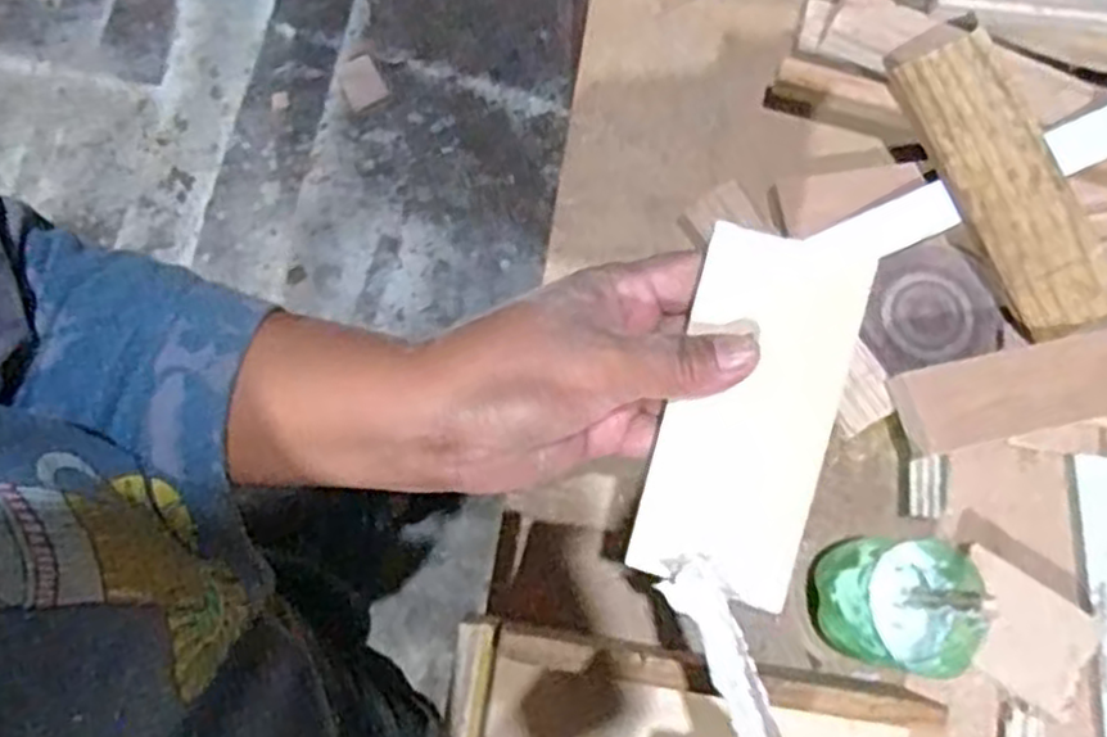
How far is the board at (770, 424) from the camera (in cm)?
32.2
